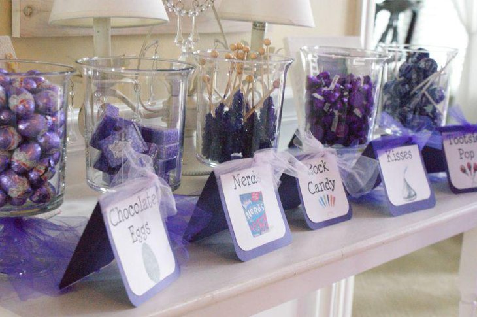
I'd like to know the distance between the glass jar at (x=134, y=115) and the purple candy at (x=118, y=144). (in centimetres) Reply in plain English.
The direct distance between the glass jar at (x=134, y=115) and the purple candy at (x=118, y=144) works out to 3.8 centimetres.

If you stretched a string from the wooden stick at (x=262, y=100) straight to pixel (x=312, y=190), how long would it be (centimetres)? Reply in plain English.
The segment joining the wooden stick at (x=262, y=100) and pixel (x=312, y=190) has a length of 12.1 centimetres.

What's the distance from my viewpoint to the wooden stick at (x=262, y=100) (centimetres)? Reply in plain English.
The wooden stick at (x=262, y=100) sits 110.6 centimetres from the camera.

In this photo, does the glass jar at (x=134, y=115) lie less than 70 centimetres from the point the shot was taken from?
Nope

